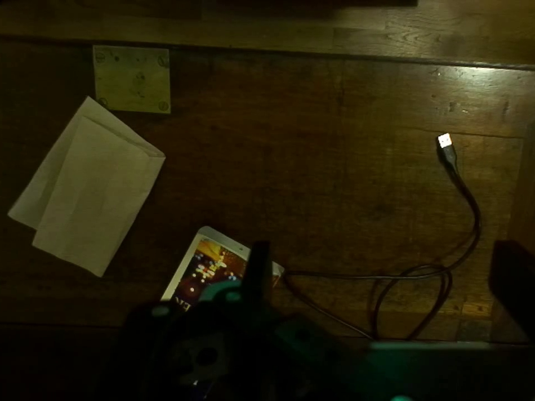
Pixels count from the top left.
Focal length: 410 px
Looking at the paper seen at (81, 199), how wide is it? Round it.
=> Around 5 inches, I'd say.
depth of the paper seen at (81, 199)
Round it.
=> Its depth is about 18 inches.
